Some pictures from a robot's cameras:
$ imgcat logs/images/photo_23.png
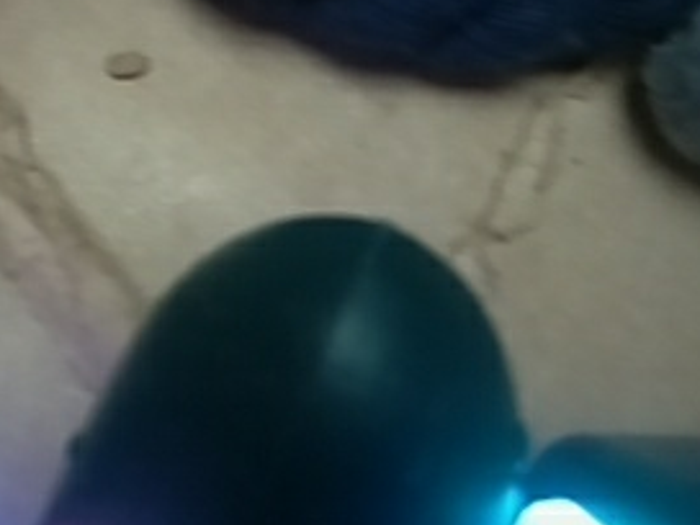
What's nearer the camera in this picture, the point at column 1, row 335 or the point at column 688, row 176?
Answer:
The point at column 1, row 335.
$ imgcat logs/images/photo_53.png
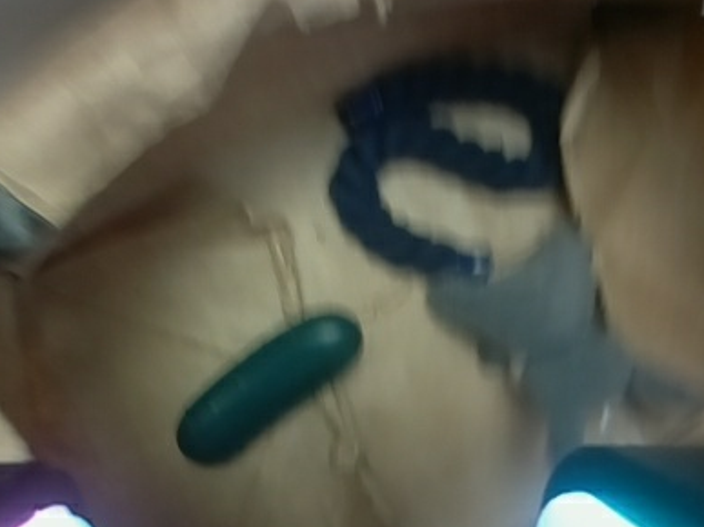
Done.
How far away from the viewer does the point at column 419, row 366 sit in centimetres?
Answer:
22.0 cm.
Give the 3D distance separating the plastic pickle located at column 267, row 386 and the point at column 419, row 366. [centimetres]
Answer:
5.9 cm.
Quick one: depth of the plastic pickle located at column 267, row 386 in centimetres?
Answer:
19.1 cm.
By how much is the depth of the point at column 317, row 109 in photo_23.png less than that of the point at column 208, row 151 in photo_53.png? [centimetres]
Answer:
13.7 cm.
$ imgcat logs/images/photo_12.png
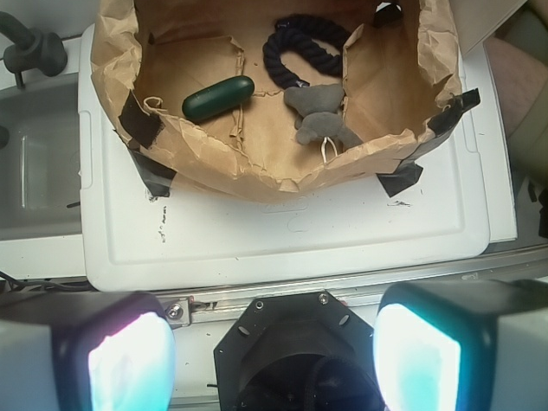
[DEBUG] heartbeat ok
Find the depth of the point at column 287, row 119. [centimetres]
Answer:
28.7 cm.
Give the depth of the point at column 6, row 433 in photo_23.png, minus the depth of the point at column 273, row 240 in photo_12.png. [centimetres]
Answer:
-21.7 cm.
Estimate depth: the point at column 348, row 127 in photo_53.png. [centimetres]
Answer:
21.6 cm.
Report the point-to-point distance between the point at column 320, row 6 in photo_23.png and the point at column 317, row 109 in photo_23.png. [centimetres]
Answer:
0.9 cm.
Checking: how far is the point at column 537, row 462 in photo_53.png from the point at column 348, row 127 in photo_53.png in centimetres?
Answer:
13.9 cm.
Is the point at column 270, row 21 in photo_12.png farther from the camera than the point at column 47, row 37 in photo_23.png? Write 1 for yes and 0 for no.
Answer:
1
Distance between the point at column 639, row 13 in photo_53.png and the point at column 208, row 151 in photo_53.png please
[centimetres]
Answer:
16.1 cm.
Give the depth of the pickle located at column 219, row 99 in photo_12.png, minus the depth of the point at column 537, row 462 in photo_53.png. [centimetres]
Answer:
4.3 cm.
